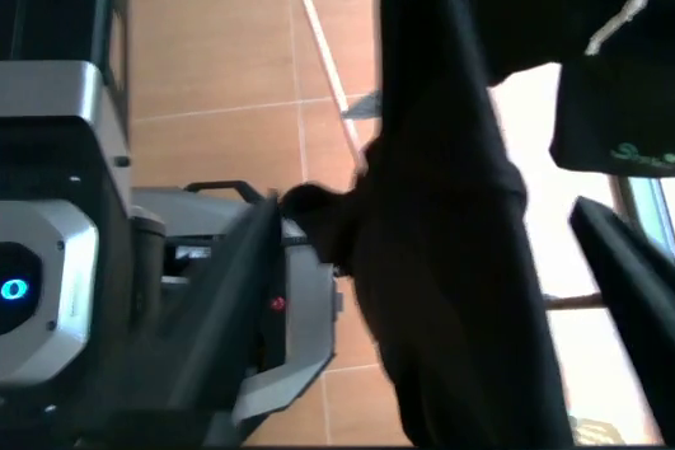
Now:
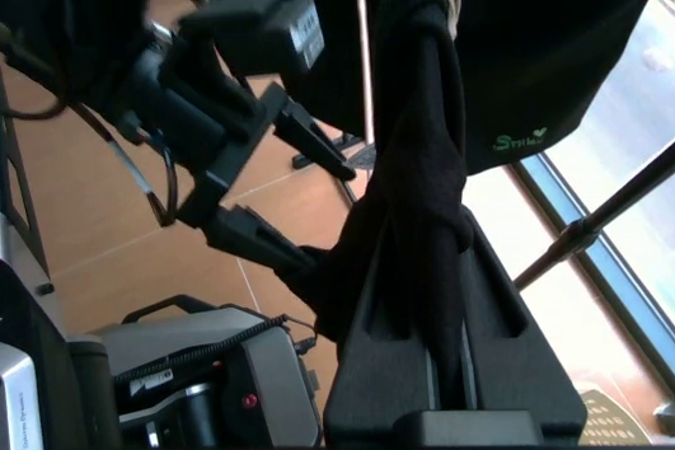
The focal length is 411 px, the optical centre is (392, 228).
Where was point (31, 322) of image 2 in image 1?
[102, 192]
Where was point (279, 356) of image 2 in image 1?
[315, 272]
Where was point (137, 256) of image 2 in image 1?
[213, 126]
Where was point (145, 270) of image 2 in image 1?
[216, 142]
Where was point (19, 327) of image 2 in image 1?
[92, 195]
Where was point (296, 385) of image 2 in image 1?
[322, 303]
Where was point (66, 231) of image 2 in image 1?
[155, 81]
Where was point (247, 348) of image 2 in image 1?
[288, 254]
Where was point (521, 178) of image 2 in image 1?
[616, 176]
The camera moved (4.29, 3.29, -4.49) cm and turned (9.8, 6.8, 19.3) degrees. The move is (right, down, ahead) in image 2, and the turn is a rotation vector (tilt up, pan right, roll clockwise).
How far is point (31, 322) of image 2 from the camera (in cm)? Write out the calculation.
Same point in image 1: (102, 192)
Lens distortion: small
With the camera's turn undone = (102, 192) rotated by (-9.8, -6.8, -19.3) degrees = (33, 380)
Parallax in y = 380 - 322 = 58 px
Pixels from centre = 380 - 228 = 152 px
Depth = (focal length * move down - pixels from centre * move ahead) / parallax = (411 * 3.29 - 152 * (-4.49)) / 58 = (1352.19 - (-682.48)) / 58 = 2034.67 / 58 = 35.1 cm
